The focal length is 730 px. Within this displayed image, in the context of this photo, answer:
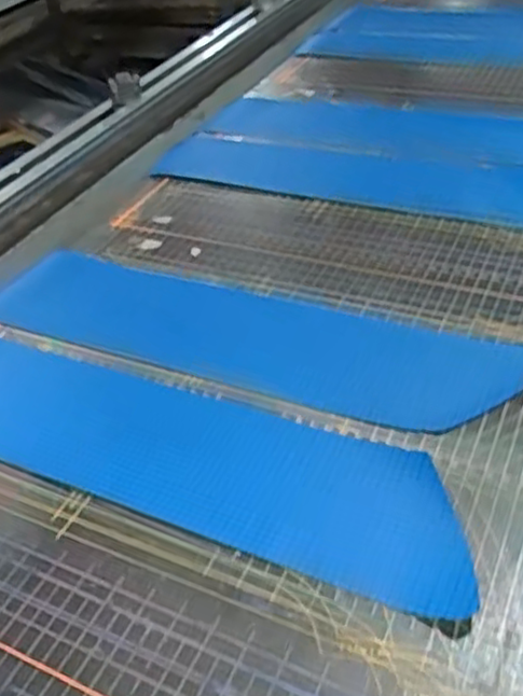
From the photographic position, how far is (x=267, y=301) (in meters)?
0.57

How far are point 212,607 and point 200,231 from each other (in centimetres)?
37.3

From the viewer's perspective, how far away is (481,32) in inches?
40.62

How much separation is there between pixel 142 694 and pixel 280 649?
6.9cm

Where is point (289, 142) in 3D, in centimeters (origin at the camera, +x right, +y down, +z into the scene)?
(2.8, -21.9, 79.1)

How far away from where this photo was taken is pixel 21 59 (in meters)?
2.53

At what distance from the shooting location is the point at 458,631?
35.1cm

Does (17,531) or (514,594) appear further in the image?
(17,531)

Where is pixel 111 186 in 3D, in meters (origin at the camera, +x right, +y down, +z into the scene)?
(-0.151, -0.161, 0.726)

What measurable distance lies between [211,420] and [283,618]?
152 mm

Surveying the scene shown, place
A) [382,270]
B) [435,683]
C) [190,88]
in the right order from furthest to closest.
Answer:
[190,88], [382,270], [435,683]

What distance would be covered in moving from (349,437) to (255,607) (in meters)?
0.13

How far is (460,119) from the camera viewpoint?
2.644 feet

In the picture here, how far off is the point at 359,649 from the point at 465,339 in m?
0.25

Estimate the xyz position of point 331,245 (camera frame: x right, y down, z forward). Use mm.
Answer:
(58, -87, 628)

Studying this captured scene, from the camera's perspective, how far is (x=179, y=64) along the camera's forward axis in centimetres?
89.8

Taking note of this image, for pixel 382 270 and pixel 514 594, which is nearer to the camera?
pixel 514 594

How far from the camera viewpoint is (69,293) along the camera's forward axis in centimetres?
61.2

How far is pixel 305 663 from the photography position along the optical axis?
0.34 metres

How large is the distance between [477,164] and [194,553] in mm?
499

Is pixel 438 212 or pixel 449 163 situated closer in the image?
pixel 438 212

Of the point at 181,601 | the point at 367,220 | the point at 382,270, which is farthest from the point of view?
the point at 367,220

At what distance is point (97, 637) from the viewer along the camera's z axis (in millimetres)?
358
